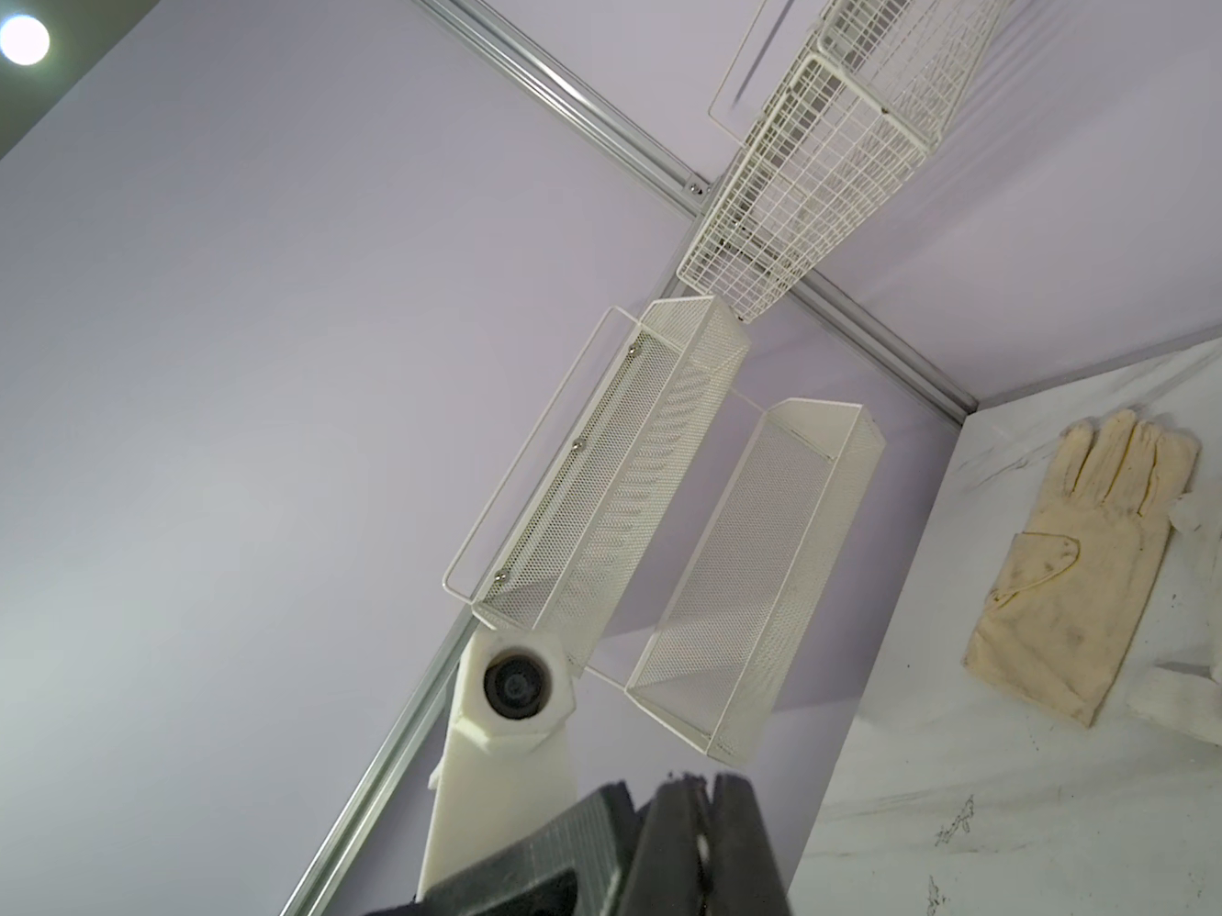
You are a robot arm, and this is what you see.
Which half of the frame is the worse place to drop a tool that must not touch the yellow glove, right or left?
right
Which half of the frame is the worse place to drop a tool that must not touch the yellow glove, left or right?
right
